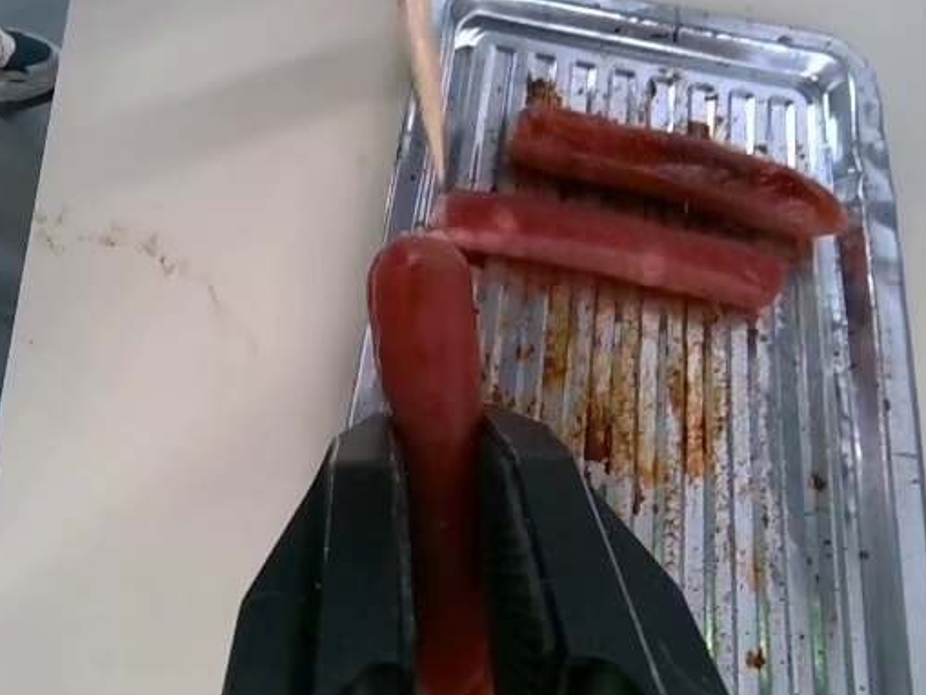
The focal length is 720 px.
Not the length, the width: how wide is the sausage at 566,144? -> Close to 0.018 m.
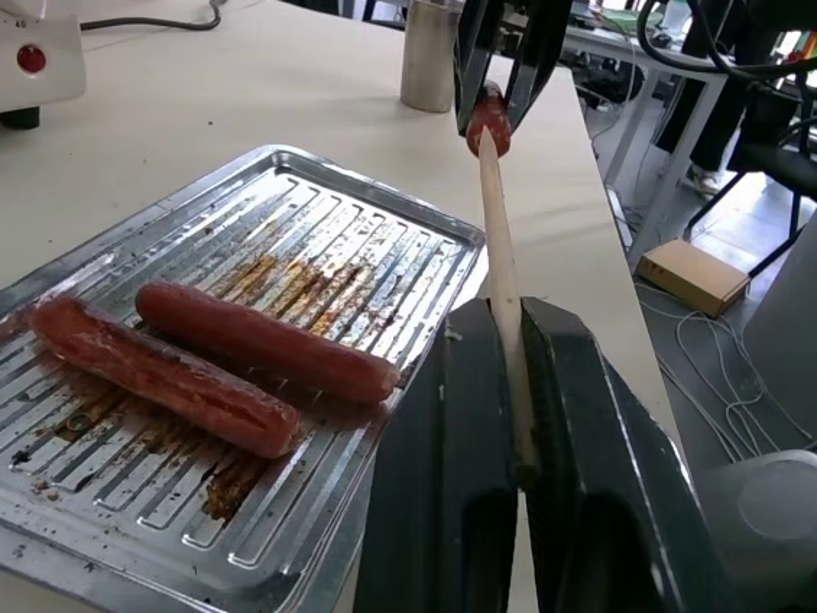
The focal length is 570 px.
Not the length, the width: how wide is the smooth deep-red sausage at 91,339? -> Close to 0.017 m.
